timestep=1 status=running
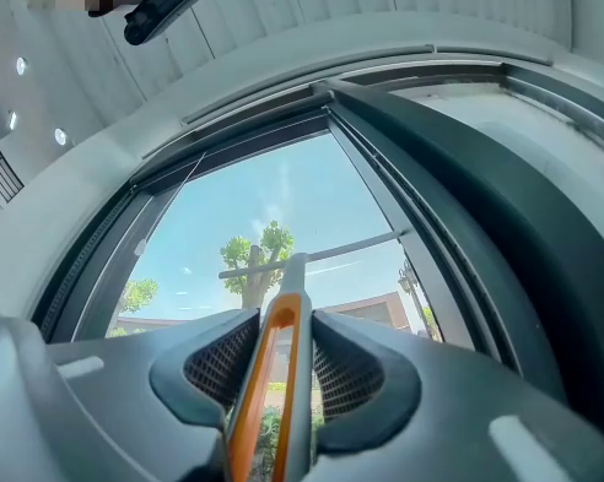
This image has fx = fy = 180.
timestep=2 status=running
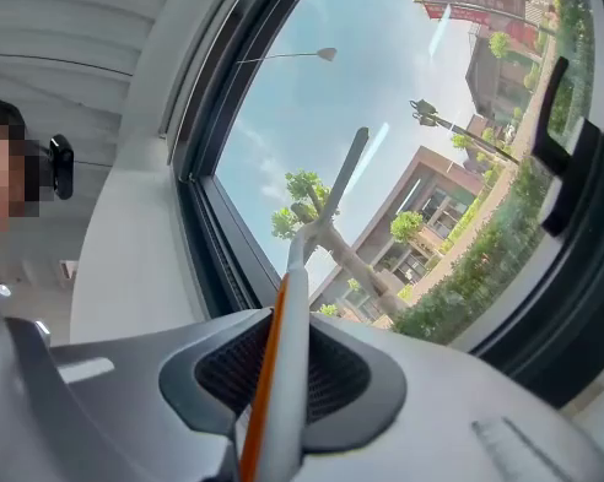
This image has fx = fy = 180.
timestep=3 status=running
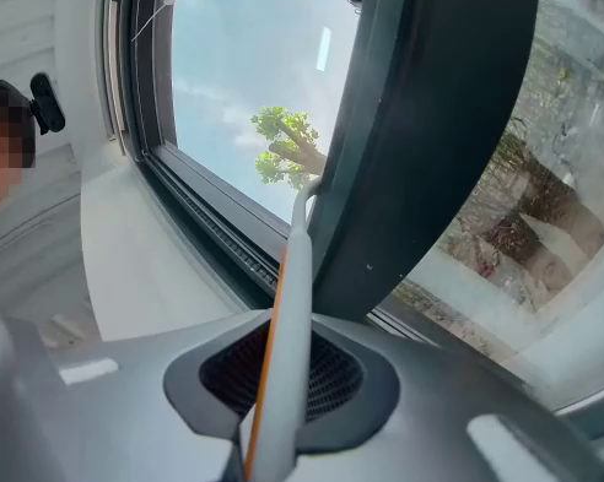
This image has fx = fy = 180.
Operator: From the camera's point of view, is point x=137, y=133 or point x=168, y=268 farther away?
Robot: point x=137, y=133
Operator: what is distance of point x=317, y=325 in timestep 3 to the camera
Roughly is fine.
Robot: 0.09 m
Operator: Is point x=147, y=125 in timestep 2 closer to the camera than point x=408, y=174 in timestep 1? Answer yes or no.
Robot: no
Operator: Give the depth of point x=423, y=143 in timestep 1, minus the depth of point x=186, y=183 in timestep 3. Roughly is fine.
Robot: -0.23 m
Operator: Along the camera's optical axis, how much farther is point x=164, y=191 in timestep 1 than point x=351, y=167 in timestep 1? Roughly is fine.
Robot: 0.23 m
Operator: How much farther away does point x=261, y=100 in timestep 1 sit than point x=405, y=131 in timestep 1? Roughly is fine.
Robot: 0.38 m
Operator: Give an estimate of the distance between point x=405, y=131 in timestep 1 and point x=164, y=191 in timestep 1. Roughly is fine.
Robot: 0.82 m
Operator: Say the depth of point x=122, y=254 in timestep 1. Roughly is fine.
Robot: 0.49 m
